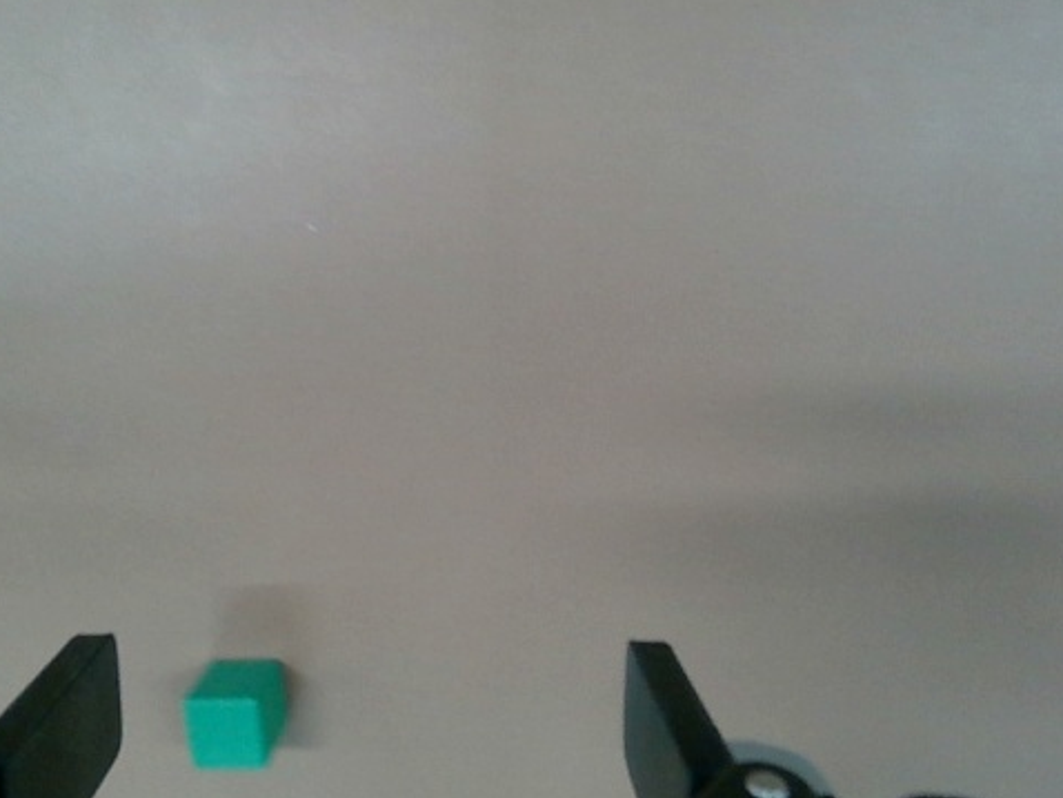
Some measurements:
### Looking at the picture, what's the actual width of the green cube at (239, 699), in cm? Tell me briefly.
Around 6.4 cm, I'd say.

### what depth is the green cube at (239, 699) at
Give it in cm. Tell me briefly.
53.9 cm, roughly.

